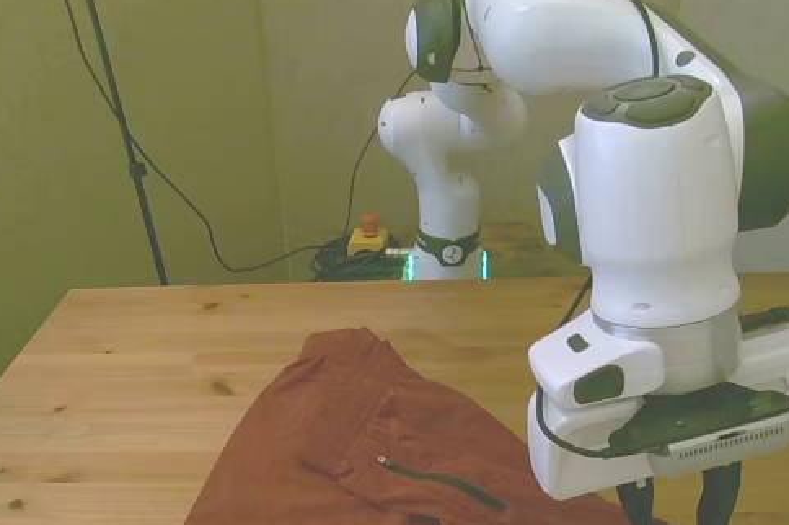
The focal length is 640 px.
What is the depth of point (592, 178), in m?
0.368
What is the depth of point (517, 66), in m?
0.586
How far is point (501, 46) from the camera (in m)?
0.584
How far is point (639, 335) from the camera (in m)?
0.384
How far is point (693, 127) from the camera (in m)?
0.335
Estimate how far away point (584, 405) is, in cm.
40.7
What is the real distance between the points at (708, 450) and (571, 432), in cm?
9.7
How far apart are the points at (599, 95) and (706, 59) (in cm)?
17.9
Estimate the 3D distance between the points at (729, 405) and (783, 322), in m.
0.063
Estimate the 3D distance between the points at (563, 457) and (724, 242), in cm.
16.7
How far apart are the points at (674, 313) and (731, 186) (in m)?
0.075
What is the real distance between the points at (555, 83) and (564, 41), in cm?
4.1
